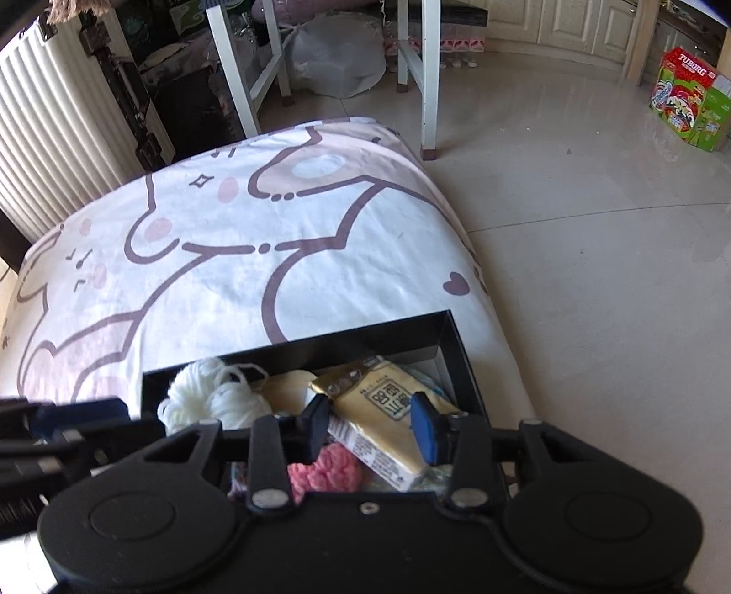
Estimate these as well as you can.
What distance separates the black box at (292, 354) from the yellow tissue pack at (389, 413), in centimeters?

I get 6.9 cm.

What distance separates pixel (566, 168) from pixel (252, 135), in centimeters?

I get 66.3 cm.

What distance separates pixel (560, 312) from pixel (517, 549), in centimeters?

I get 48.5 cm.

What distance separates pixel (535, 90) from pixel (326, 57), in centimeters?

I get 66.4 cm.

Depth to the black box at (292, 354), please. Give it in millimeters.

Estimated at 200 mm.

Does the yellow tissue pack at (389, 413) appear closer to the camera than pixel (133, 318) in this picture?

Yep

